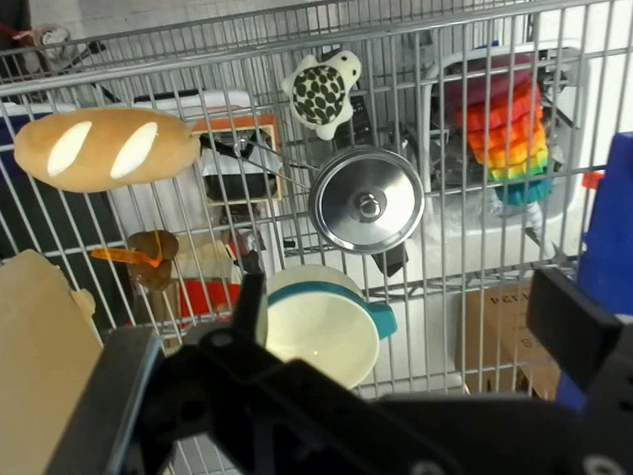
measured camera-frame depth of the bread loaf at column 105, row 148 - 35.6 cm
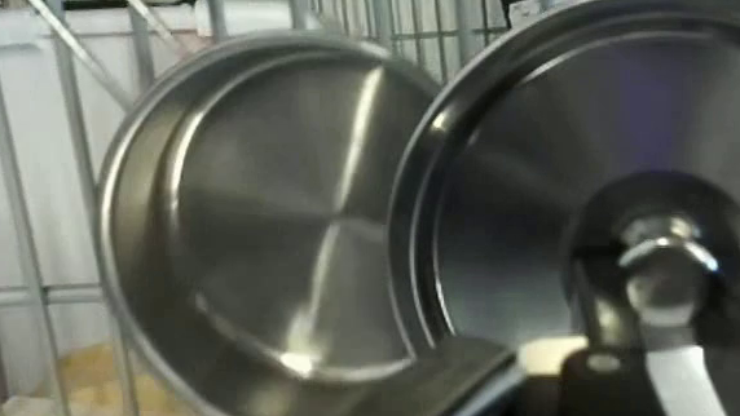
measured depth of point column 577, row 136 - 17.5 cm
